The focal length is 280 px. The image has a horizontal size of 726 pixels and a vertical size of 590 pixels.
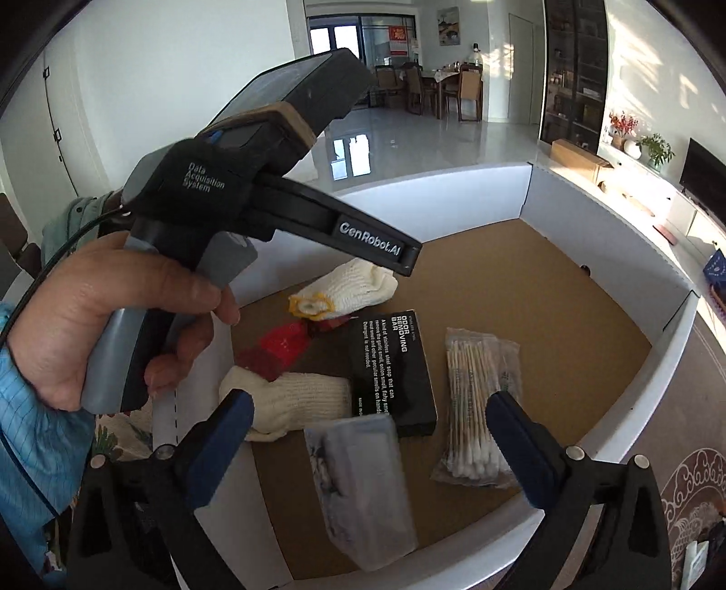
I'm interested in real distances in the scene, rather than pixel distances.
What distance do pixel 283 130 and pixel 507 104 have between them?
15.441 feet

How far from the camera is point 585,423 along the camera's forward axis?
0.171 metres

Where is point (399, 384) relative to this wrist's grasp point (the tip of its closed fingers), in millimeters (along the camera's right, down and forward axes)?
(20, 12, 55)

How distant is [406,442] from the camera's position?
18.6cm

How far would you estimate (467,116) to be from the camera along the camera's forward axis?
321.2 cm

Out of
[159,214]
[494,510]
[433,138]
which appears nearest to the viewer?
[159,214]

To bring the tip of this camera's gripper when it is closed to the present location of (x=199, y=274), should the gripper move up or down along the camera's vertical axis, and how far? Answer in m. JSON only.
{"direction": "up", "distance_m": 0.049}

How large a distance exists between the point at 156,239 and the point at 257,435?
0.534 feet

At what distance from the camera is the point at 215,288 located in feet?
0.298

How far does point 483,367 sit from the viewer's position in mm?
217

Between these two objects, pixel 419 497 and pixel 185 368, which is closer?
pixel 185 368

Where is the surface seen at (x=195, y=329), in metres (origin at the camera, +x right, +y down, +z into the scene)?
(-0.081, 0.008, 0.113)

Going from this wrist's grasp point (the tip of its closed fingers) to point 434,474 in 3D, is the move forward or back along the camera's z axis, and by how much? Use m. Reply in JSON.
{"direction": "forward", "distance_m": 0.038}

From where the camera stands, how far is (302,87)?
0.247 feet

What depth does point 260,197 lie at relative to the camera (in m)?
0.082

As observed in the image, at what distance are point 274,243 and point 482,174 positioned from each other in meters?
0.255

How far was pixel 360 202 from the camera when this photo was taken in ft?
0.887

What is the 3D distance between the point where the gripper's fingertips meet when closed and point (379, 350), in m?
0.075

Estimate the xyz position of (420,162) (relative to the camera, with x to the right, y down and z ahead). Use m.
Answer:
(0.423, -1.214, 2.023)

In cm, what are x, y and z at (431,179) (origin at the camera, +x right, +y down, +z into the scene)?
(7.0, -14.6, 27.9)

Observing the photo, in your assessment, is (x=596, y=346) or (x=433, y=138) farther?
(x=433, y=138)

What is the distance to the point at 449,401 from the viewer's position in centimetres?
20.4

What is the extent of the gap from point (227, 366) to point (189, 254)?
17.2 centimetres

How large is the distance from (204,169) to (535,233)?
15.93 inches

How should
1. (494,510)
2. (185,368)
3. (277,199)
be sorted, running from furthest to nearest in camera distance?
(494,510) → (185,368) → (277,199)

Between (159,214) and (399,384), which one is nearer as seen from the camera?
(159,214)

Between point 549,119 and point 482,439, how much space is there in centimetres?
355.1
